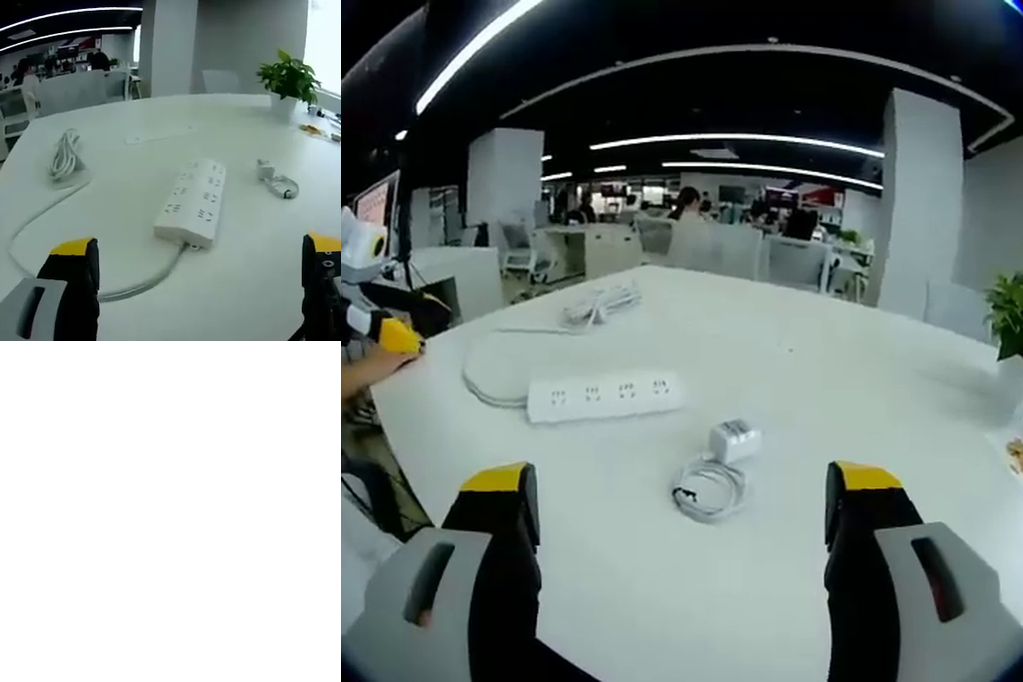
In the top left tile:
[INFO] measured distance the potted plant near <289, 80> to the white table near <125, 152>: 810 mm
[INFO] the white power strip near <192, 202> width across: 92 mm
[INFO] more distant of the white table near <125, 152> / the white power strip near <192, 202>: the white table
[INFO] d(the small white charger near <265, 170>, the white power strip near <192, 202>): 202 mm
